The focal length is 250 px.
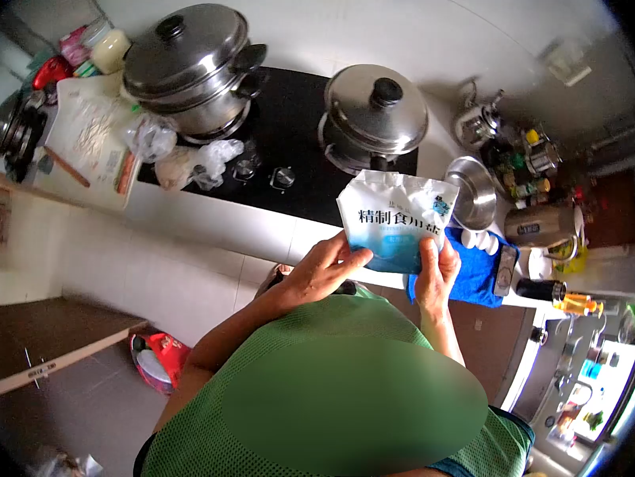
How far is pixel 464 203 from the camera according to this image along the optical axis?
593mm

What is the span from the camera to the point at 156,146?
1.474 ft

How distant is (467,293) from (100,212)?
3.665 ft

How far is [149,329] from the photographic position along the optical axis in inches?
43.40

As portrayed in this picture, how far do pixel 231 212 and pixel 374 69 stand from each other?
446 millimetres

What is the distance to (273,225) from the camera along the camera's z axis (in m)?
0.55

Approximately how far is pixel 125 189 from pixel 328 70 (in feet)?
2.17

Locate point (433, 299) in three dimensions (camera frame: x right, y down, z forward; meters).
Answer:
(0.144, 0.076, 0.271)

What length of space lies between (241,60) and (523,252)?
0.92 meters

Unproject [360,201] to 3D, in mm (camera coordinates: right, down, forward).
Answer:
(44, -38, 249)

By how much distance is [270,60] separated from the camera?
22.83 inches

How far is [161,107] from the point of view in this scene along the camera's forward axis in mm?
363

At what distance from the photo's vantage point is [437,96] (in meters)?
0.57

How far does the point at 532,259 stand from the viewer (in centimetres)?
58.6

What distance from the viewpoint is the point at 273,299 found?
297 millimetres

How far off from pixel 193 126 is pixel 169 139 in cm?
7.4

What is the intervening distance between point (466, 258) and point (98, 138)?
118.3cm

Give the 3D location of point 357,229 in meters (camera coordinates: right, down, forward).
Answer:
(0.045, -0.010, 0.275)
